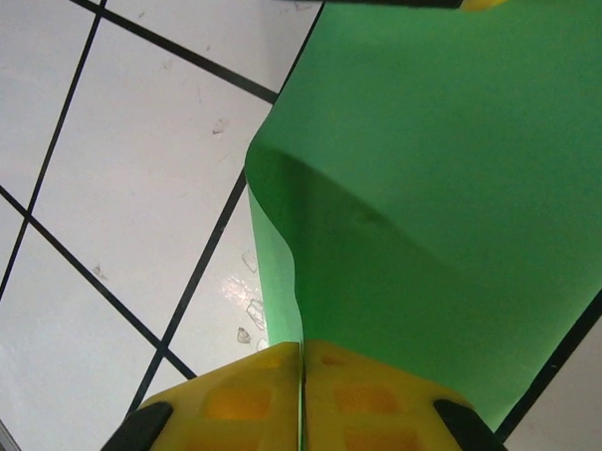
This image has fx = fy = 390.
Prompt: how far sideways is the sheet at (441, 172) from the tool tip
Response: right by 3.8 centimetres

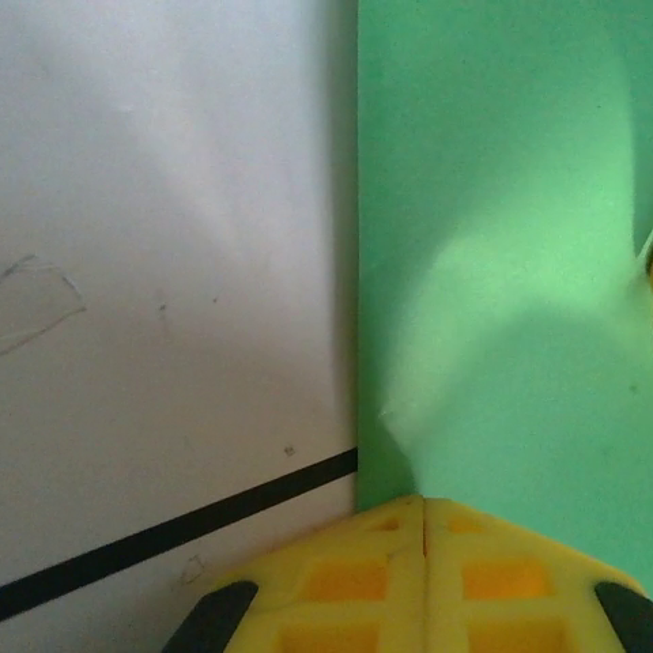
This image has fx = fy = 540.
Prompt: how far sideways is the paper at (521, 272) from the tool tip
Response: right by 2.0 centimetres

